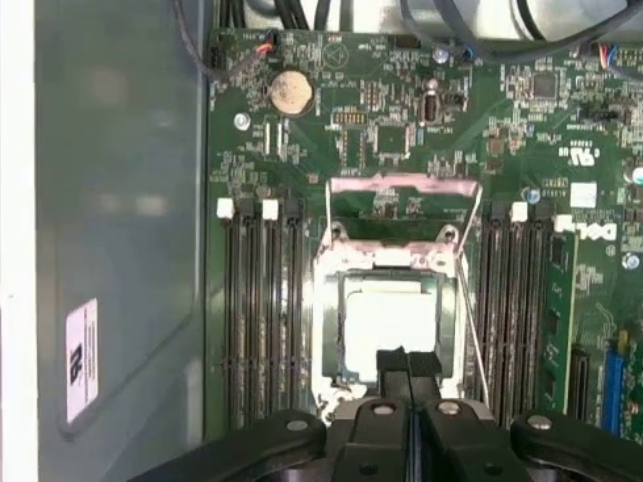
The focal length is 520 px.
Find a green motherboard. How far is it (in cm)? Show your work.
Location: (605, 172)
Endpoints: (490, 400), (516, 65)
Apparent size = sqrt((516 - 490)^2 + (400 - 65)^2) = 336 px
Physical size: about 17.0 cm
Depth = focal length * physical size / apparent size = 520 * 17.0 / 336 = 26.3 cm
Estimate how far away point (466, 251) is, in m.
0.260
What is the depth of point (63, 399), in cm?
13.7
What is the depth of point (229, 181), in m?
0.254
